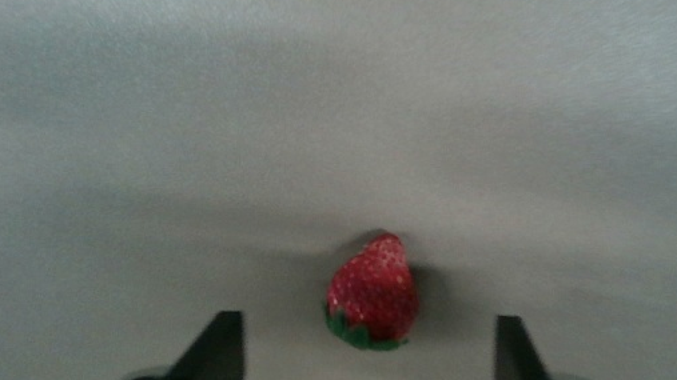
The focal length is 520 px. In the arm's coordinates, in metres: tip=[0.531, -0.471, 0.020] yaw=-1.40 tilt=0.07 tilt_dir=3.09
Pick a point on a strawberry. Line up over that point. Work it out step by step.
Strawberry: pixel (373, 298)
Where the gripper would land: (370, 344)
Error right in the picture ≈ 0.001 m
Error up in the picture ≈ 0.015 m
Picture right, in the arm's axes = (cos(yaw), sin(yaw)) = (cos(-1.40), sin(-1.40)) = (0.170, -0.985)
Picture up, in the arm's axes = (-sin(yaw), cos(yaw)) = (0.985, 0.170)
Move = error right · picture right + error up · picture up = 0.001 · (0.170, -0.985) + 0.015 · (0.985, 0.170) = (0.015, 0.002) m
New position = tip + move = (0.531, -0.471) + (0.015, 0.002) = (0.546, -0.469) m
Length of the move = √(0.015² + 0.002²) = 0.015 m
Already lined up (within 0.02 m)? 0.015 < 0.02, so yes
